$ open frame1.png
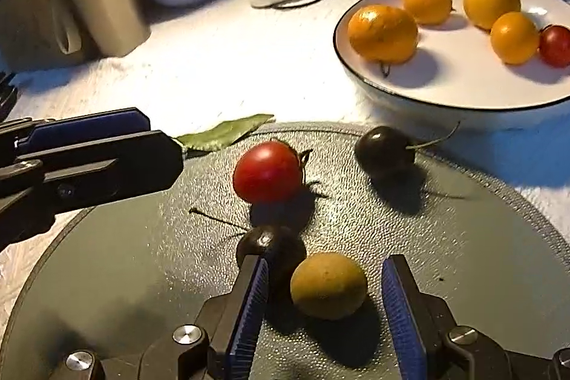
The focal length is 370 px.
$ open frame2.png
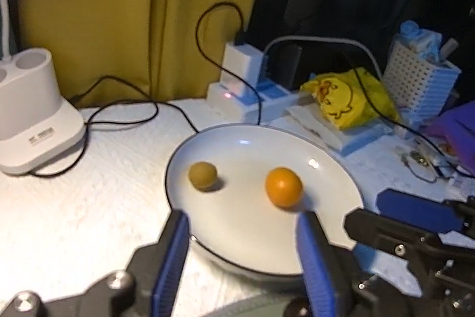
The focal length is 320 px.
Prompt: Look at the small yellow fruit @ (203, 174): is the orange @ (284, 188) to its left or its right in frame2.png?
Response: right

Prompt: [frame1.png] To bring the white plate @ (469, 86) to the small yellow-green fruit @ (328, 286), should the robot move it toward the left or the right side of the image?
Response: left

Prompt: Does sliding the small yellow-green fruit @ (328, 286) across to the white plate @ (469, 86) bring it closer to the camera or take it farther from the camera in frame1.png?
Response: farther

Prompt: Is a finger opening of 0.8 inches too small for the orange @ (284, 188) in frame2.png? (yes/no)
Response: yes

